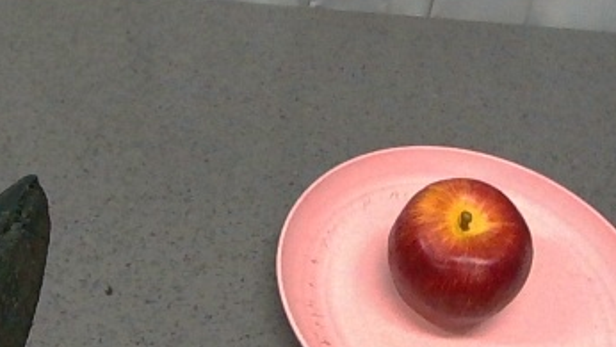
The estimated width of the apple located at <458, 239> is 0.082 meters.
